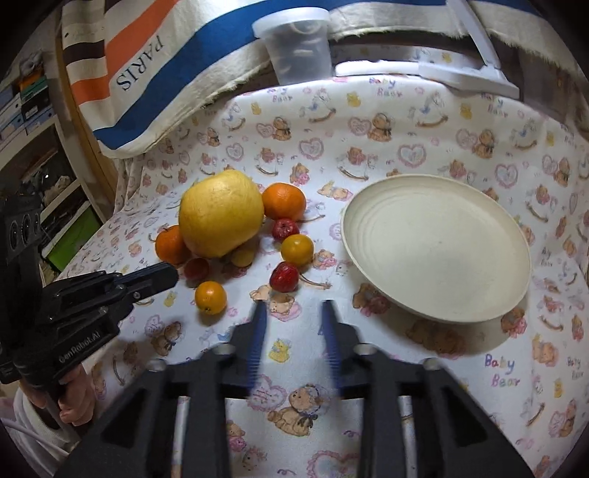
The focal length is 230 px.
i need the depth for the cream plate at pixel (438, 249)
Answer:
17.7 centimeters from the camera.
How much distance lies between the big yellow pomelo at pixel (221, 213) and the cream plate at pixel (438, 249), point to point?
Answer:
I get 19.4 centimeters.
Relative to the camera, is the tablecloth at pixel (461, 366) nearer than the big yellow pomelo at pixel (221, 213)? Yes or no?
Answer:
Yes.
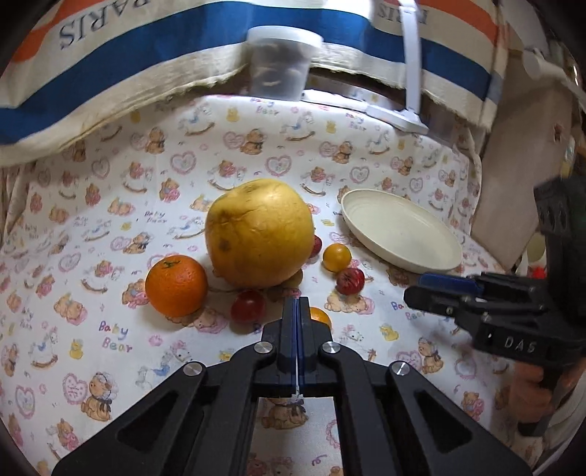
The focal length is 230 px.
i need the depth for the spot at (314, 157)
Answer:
30.1 centimeters from the camera.
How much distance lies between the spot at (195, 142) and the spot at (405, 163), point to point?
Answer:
I get 33.3 centimeters.
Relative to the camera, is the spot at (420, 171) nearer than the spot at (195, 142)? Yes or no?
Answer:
No.
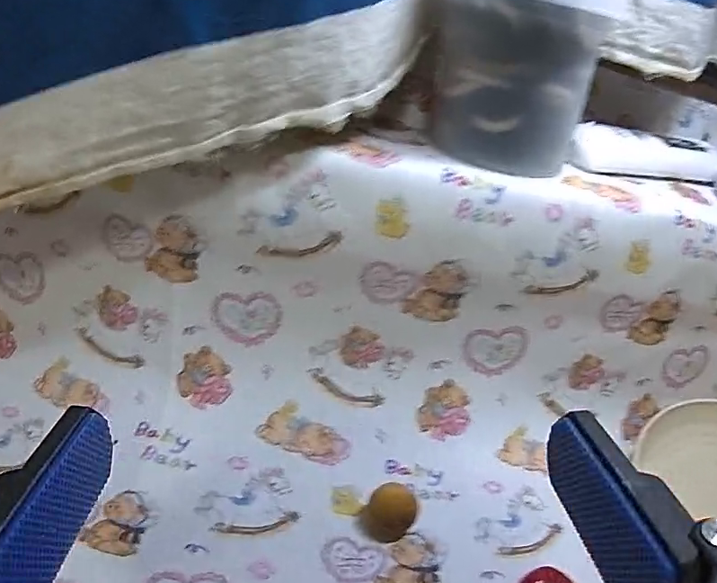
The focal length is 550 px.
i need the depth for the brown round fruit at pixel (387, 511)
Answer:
23.3 centimeters from the camera.
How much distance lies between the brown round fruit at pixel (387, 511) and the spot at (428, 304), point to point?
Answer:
I get 10.2 centimeters.
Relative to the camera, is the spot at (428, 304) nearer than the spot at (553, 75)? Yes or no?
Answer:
No.
